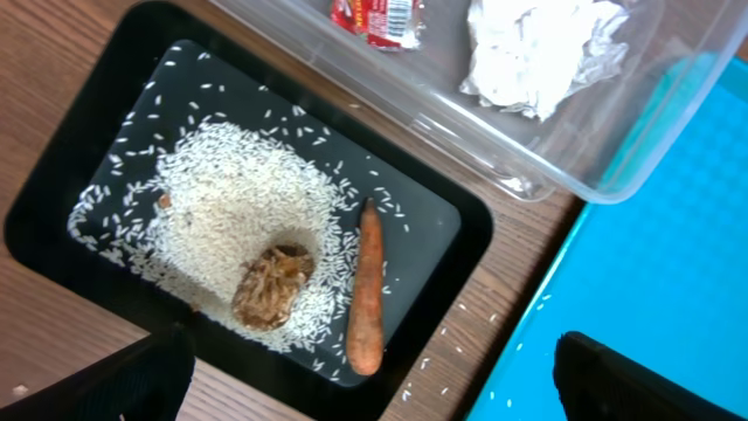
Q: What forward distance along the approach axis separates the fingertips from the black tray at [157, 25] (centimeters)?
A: 21.1 centimeters along the approach axis.
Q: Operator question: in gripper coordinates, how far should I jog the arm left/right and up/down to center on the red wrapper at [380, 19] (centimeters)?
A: The gripper should go 0.4 centimeters to the right and 7.7 centimeters up.
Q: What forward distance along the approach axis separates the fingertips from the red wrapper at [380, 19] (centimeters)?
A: 22.6 centimeters along the approach axis.
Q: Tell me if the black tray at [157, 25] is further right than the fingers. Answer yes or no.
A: No
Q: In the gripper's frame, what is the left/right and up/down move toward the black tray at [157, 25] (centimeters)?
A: The in-plane displacement from the gripper axis to the black tray at [157, 25] amounts to 14.6 centimeters to the left and 7.4 centimeters up.
